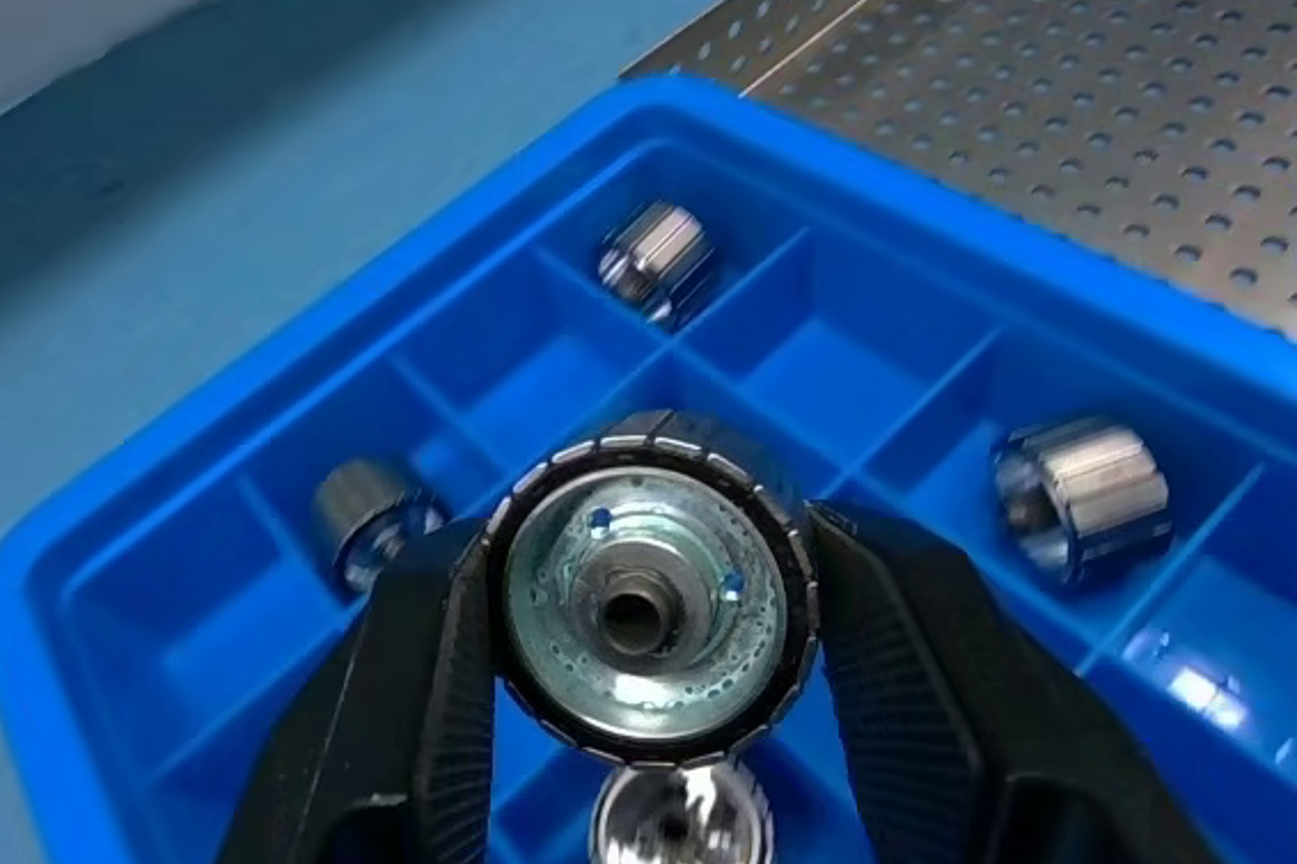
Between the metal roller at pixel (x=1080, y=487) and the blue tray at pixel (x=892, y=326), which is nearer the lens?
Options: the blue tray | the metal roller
the metal roller
